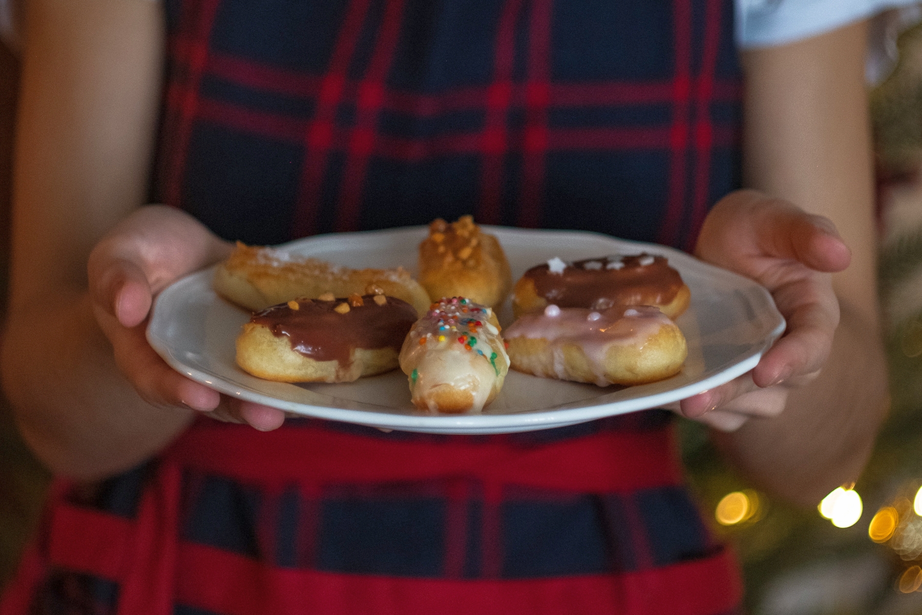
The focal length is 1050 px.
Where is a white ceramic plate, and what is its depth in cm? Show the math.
Pixel: (525, 397)
Endpoints: (152, 342), (783, 328)
Apparent size = sqrt((783 - 152)^2 + (342 - 328)^2) = 631 px
Real size ≈ 26.5 cm
Distance = focal length * real size / apparent size = 1050 * 26.5 / 631 = 44.1 cm
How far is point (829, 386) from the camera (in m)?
0.56
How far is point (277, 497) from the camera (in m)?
0.55
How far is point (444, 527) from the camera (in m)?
0.54
